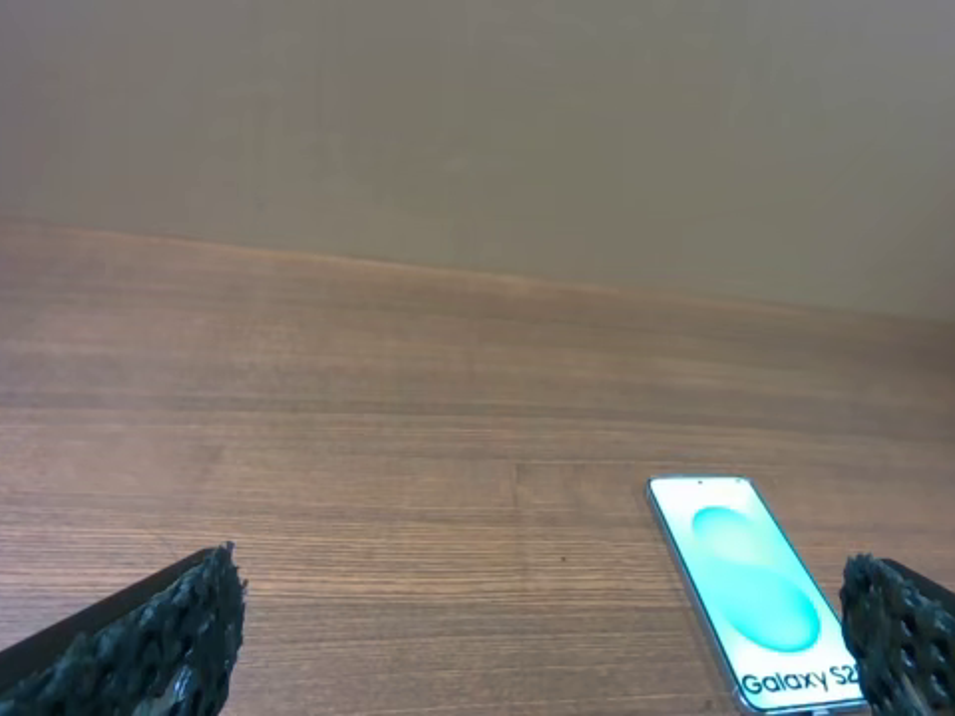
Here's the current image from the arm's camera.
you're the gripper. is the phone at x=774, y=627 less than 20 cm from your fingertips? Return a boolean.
false
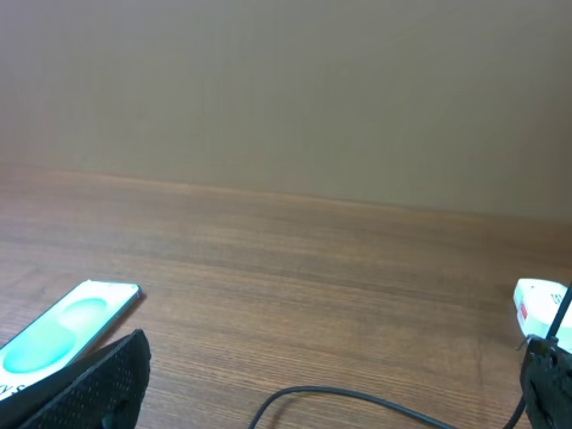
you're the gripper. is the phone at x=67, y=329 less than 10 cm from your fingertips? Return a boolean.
false
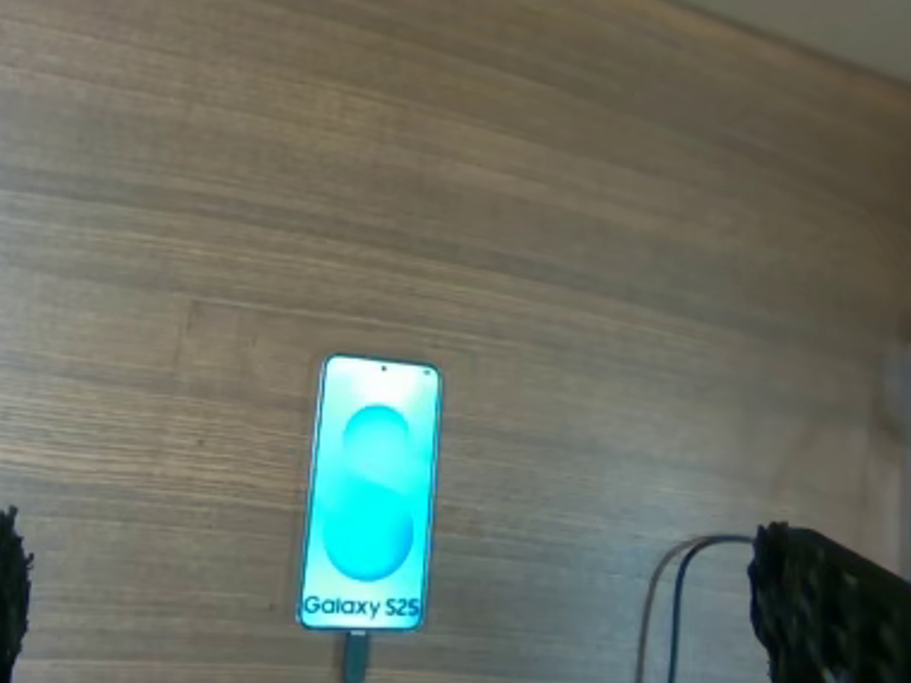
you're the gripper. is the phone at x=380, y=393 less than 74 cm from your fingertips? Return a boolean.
true
